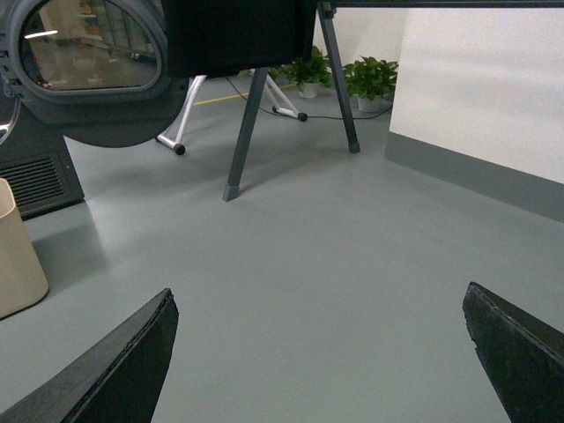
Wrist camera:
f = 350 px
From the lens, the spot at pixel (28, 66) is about 101.0 centimetres away.
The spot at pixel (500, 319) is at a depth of 8.3 centimetres.
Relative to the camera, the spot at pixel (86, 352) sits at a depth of 7.3 centimetres.
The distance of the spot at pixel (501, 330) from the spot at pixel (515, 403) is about 1.6 centimetres.
